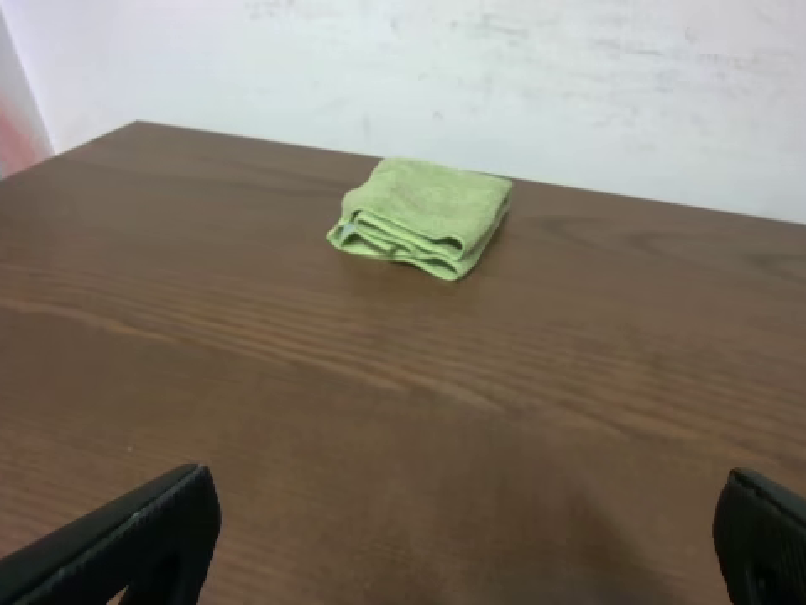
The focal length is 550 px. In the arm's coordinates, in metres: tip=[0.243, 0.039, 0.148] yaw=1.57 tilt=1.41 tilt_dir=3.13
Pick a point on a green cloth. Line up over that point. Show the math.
Green cloth: pixel (427, 209)
Where the gripper would land: below the picture
Offset right in the picture ≈ -0.023 m
Offset up in the picture ≈ 0.372 m
Picture right, in the arm's axes = (cos(yaw), sin(yaw)) = (cos(1.57), sin(1.57)) = (0.001, 1.000)
Picture up, in the arm's axes = (-sin(yaw), cos(yaw)) = (-1.000, 0.001)
Move = offset right * picture right + offset up * picture up = -0.023 * (0.001, 1.000) + 0.372 * (-1.000, 0.001) = (-0.372, -0.023) m
New position = tip + move = (0.243, 0.039) + (-0.372, -0.023) = (-0.129, 0.016) m
Length of the move = sqrt((-0.372)^2 + (-0.023)^2) = 0.373 m
Lined up before the move (within 0.02 m)? 0.373 >= 0.02, so no
